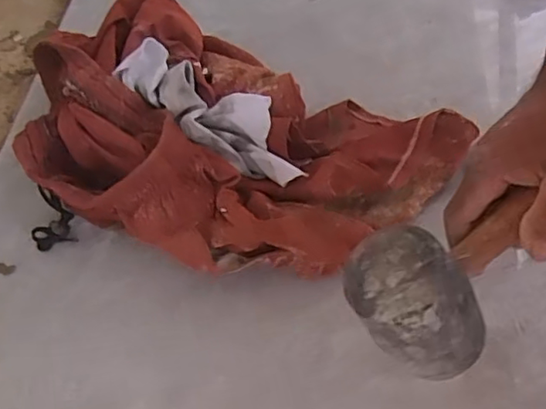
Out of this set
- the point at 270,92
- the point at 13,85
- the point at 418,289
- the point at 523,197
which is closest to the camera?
the point at 418,289

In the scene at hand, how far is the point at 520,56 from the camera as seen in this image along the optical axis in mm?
724

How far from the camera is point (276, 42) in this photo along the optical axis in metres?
0.734

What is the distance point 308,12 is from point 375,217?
33.2 cm

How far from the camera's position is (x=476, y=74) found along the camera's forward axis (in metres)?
0.708

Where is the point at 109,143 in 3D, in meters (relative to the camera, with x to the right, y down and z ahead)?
(-0.151, -0.058, 0.569)

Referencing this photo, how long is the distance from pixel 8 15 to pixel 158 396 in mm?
628

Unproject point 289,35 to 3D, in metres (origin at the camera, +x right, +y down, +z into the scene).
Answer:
(0.021, -0.208, 0.744)

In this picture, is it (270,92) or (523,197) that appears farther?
(270,92)

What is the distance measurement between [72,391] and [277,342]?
0.563 feet

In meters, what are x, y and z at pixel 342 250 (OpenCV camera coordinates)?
(0.060, 0.038, 0.537)

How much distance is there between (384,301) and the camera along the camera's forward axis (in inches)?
13.97

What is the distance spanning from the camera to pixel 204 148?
1.877ft

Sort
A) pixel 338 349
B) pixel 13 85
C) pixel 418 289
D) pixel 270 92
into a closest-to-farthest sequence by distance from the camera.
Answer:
pixel 418 289 < pixel 338 349 < pixel 270 92 < pixel 13 85

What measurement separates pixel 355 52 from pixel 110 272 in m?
0.382

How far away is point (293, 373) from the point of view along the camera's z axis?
0.520m

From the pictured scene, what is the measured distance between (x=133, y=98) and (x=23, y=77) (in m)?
0.308

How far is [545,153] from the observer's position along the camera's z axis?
367 mm

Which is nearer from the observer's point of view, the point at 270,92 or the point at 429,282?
the point at 429,282

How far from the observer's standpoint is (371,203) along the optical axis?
1.901 feet

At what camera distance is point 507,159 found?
1.239 ft

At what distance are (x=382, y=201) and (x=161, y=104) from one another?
9.01 inches

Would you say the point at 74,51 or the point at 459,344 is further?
the point at 74,51
